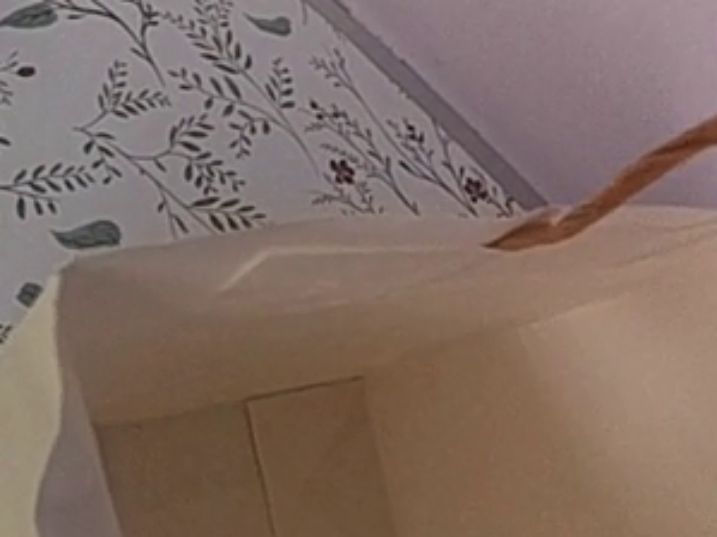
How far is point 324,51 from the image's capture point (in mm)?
454

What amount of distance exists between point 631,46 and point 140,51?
258 mm

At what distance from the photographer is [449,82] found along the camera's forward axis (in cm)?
49.1

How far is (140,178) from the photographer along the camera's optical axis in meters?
0.371

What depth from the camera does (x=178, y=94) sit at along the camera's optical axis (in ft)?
1.296

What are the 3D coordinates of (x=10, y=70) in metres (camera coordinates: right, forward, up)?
(-0.159, 0.350, 0.095)

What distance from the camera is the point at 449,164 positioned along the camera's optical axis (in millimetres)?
481

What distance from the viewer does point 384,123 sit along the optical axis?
18.19 inches

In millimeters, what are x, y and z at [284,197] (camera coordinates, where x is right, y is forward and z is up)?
(-37, 411, 36)

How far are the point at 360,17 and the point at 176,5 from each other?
118 mm

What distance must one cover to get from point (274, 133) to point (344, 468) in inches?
6.99

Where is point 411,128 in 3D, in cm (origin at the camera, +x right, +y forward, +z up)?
(3.2, 47.2, 8.1)

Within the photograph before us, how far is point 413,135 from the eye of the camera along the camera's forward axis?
1.548 feet

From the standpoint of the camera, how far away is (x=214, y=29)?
418mm

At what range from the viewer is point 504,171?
0.505 meters

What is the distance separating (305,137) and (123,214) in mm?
113
